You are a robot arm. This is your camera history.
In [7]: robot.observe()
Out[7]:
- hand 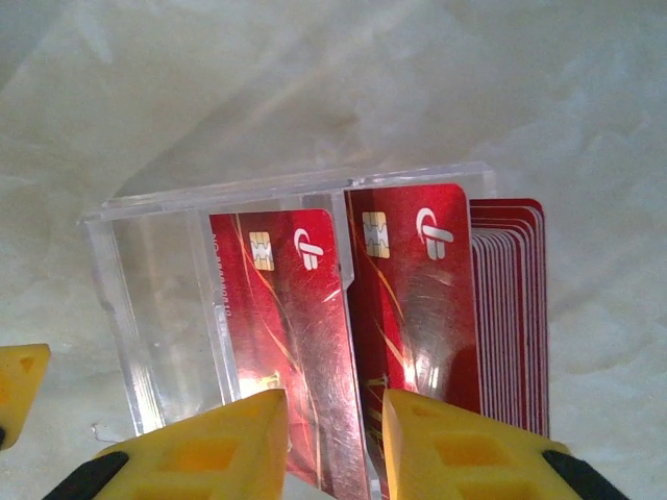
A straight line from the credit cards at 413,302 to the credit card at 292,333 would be 3.5 centimeters long.
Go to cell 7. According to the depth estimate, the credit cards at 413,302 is 9.8 centimeters from the camera.
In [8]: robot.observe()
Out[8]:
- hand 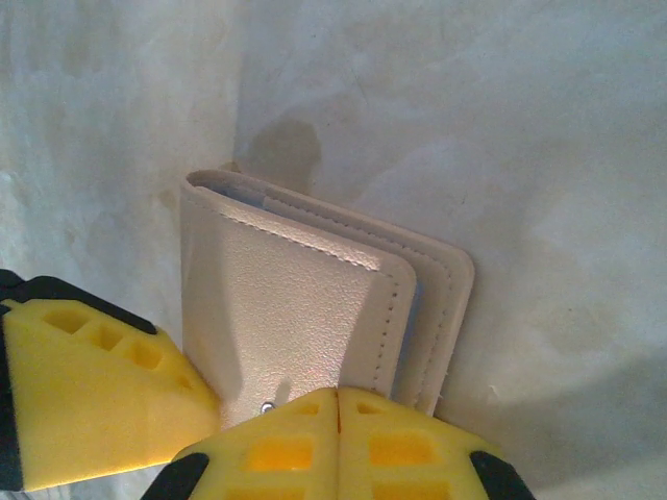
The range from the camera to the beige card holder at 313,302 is 9.0 centimeters.
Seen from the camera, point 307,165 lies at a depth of 10.3 centimeters.
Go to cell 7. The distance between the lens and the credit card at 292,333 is 11.3 centimeters.
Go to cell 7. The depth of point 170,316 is 15.7 centimeters.
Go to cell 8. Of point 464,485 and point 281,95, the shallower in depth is point 464,485.
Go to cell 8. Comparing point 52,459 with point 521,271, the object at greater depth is point 52,459.
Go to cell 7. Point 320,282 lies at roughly 10.1 centimeters from the camera.
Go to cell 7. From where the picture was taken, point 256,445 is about 6.6 centimeters away.
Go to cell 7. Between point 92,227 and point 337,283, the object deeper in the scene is point 92,227.
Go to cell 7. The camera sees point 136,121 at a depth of 14.2 centimeters.
